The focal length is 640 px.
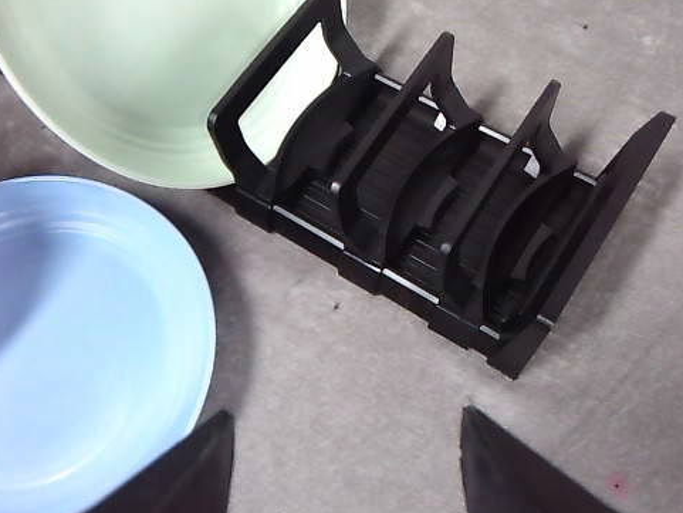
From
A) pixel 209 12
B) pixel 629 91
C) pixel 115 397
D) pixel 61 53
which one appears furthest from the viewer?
pixel 629 91

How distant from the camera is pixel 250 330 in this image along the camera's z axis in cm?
33.6

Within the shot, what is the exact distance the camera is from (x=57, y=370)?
327 mm

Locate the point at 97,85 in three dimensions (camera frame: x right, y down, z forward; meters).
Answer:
(-0.116, -0.081, 0.308)

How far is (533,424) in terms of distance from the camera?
1.013 ft

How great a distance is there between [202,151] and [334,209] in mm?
95

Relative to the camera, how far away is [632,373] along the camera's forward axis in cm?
31.7

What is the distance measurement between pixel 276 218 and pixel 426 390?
12.0 cm

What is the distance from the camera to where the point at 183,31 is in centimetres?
33.8

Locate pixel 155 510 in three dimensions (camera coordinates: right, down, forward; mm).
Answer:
(-24, 33, 83)

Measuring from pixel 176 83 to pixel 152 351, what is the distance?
0.140 metres

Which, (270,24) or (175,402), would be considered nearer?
(175,402)

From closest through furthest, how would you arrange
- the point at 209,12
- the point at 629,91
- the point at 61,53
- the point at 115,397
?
the point at 61,53 → the point at 115,397 → the point at 209,12 → the point at 629,91

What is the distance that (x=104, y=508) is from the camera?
8.5 centimetres

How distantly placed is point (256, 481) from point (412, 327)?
4.28 inches

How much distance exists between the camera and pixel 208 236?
361 mm

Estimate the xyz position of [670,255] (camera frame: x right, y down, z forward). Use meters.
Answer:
(0.175, -0.001, 0.342)

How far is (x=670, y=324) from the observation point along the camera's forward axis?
326 millimetres

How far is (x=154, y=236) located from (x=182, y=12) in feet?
0.384

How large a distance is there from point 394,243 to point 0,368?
0.211 m

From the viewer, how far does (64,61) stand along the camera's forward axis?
294 millimetres

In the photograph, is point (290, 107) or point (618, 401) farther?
point (290, 107)
